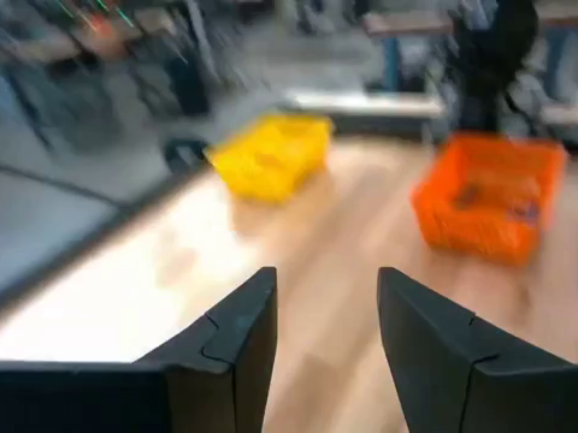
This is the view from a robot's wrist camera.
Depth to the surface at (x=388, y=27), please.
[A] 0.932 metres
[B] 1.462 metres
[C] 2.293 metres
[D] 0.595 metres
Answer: [B] 1.462 metres
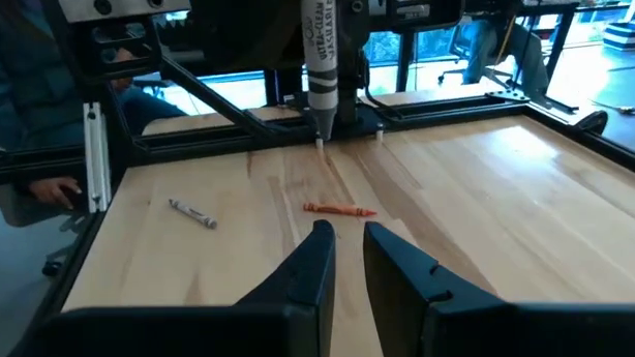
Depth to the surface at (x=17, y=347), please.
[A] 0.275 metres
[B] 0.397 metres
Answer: [A] 0.275 metres
